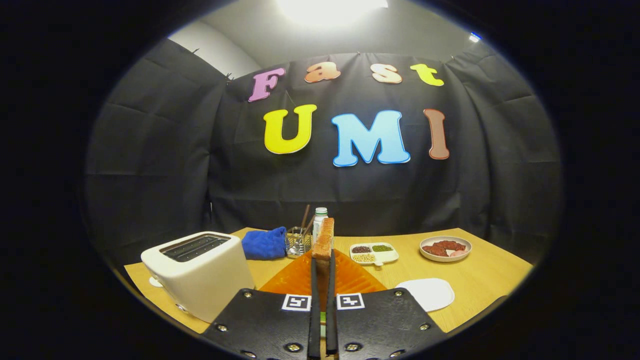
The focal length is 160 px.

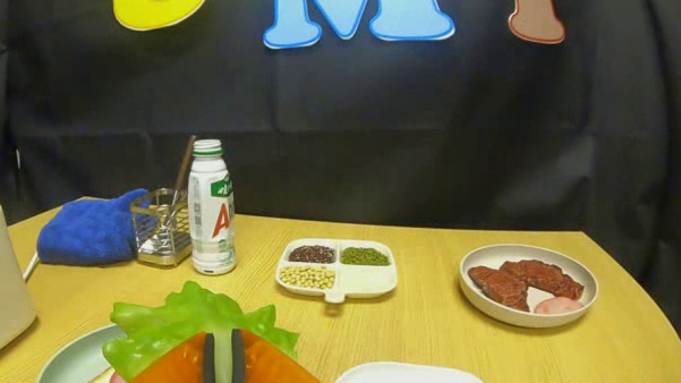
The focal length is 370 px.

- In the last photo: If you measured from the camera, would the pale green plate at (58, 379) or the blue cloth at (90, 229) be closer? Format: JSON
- {"value": "pale green plate"}
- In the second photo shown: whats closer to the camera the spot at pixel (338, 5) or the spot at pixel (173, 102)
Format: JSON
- {"value": "spot at pixel (338, 5)"}
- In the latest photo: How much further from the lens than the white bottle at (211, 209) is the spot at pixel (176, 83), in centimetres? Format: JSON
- {"value_cm": 22.5}
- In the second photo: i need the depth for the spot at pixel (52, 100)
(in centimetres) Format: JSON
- {"value_cm": 68.6}
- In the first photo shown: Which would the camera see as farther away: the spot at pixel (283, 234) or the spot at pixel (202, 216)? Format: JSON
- {"value": "spot at pixel (202, 216)"}
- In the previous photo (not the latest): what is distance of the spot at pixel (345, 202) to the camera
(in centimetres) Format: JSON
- {"value_cm": 71.7}
